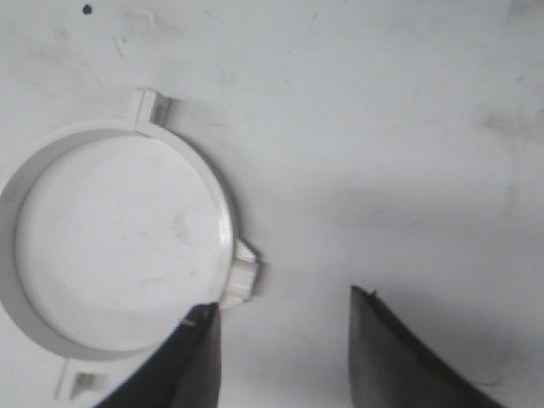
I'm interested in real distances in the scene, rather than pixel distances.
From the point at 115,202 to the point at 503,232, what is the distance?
19.0cm

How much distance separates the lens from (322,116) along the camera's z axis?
9.92 inches

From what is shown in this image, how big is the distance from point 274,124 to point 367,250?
7.7 cm

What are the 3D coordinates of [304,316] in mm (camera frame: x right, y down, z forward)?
(16, 55, 251)

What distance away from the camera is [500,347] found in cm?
24.3

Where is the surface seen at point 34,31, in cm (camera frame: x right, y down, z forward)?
(-12.1, -8.8, 26.4)

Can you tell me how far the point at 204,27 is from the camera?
0.257 meters

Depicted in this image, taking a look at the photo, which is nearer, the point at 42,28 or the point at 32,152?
the point at 32,152

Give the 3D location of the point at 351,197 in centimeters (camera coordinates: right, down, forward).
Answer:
(3.9, -0.3, 25.0)

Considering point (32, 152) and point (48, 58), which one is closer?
point (32, 152)

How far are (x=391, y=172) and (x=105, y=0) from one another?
16.7 cm

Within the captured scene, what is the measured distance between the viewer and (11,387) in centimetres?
26.1

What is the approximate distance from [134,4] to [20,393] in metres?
0.203

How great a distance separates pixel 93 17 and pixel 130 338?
0.534ft

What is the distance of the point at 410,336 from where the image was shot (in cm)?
9.4

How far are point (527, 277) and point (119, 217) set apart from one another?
0.655ft

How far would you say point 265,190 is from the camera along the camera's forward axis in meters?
0.254

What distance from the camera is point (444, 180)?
246mm

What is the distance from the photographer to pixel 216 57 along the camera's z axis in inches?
10.10

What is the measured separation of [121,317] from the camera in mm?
257
